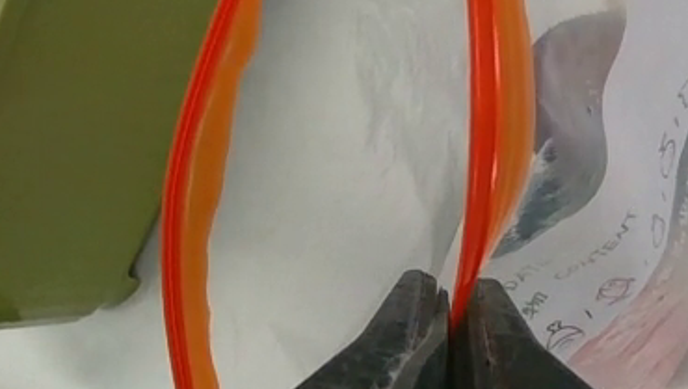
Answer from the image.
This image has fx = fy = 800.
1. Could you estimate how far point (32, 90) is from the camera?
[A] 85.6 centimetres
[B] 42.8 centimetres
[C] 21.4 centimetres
[B]
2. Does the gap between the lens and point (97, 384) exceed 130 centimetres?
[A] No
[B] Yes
[A]
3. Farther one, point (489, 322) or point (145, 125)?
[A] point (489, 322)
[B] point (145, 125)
[B]
